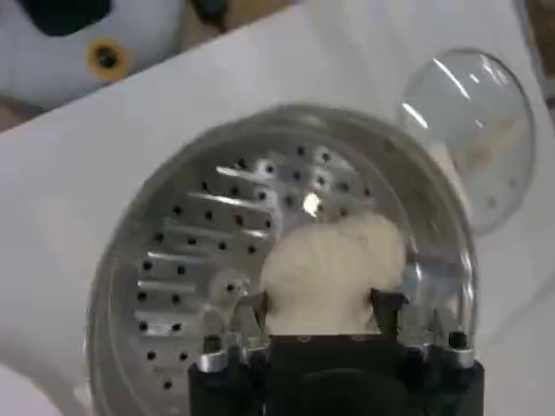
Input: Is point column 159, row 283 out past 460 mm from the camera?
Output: No.
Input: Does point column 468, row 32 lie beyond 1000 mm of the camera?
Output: No.
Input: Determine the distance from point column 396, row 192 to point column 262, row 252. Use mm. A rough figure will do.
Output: Approximately 137 mm.
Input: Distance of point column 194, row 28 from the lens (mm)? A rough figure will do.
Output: Approximately 1198 mm.
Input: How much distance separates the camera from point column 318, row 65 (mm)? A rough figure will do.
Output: Approximately 488 mm.
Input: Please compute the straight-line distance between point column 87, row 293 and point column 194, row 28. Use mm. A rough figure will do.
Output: Approximately 1032 mm.
